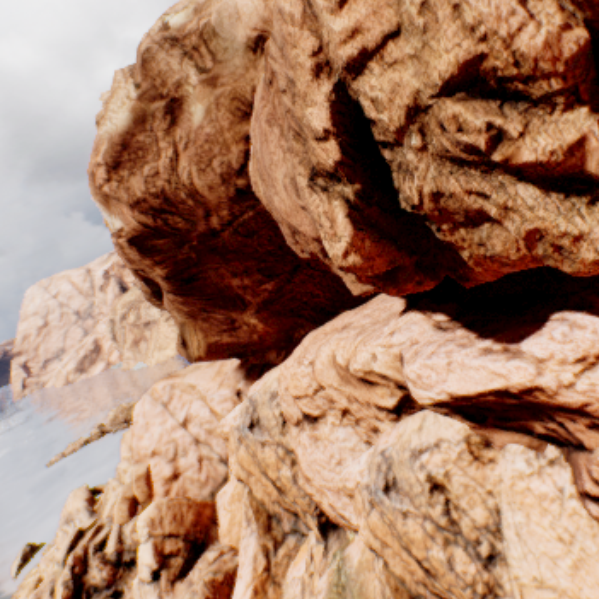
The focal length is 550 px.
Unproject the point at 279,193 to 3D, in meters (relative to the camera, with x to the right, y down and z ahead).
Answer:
(-0.55, -3.06, 15.23)

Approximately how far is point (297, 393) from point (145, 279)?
9775 millimetres

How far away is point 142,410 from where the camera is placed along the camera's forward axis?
3674 centimetres

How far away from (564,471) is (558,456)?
396mm

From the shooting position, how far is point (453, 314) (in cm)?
1599

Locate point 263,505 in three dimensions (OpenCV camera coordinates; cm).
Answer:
(-165, 1007, 2971)

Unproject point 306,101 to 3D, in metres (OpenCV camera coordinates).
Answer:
(0.14, -4.09, 10.74)

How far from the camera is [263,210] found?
2126 cm

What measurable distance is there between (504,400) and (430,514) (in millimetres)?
5012

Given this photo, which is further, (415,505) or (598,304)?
(415,505)

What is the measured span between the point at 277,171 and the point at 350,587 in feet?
50.0

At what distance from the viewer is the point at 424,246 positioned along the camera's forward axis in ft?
41.8

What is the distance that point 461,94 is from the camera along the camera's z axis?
8491 millimetres

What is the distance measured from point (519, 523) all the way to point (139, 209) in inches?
672

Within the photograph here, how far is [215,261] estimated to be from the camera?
939 inches

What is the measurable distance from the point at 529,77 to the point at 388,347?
10.6m

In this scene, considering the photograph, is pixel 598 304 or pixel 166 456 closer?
pixel 598 304

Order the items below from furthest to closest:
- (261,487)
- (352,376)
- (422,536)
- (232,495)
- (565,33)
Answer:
(232,495), (261,487), (352,376), (422,536), (565,33)

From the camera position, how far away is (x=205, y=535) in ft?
104

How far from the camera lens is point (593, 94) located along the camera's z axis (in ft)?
25.1

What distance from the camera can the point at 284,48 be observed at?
11.6 meters

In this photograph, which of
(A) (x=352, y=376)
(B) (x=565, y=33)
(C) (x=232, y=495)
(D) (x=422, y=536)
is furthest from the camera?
(C) (x=232, y=495)

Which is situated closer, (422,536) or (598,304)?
(598,304)
